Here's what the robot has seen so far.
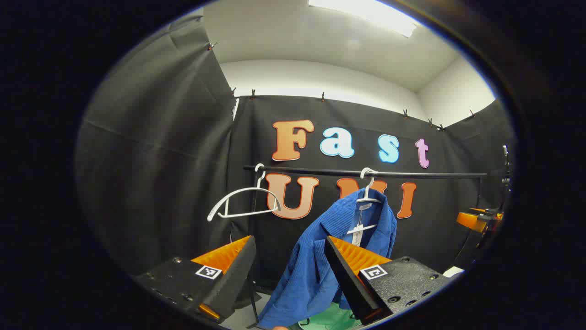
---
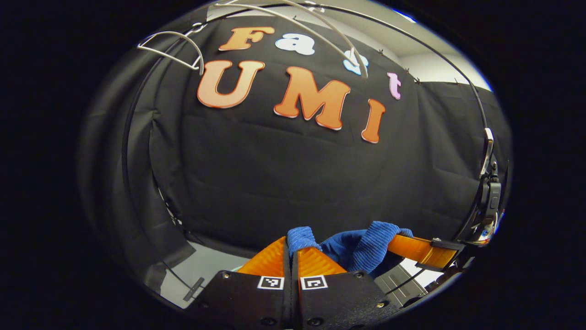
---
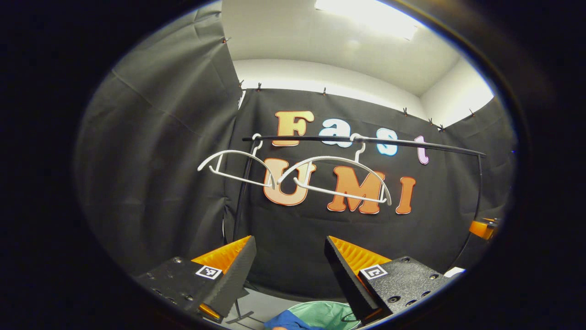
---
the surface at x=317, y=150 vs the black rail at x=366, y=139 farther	surface at x=317, y=150
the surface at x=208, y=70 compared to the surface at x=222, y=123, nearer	surface at x=208, y=70
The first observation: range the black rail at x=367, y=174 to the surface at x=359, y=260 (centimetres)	30.7
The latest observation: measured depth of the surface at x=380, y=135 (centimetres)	88.8
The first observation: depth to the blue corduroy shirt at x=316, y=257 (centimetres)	24.9
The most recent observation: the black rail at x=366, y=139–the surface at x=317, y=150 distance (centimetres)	53.4
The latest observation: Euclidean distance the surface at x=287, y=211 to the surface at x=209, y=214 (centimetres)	47.1
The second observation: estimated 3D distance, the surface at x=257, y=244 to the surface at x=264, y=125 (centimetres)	86.9
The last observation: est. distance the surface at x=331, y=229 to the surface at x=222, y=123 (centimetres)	102.7
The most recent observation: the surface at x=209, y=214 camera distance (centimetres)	71.9
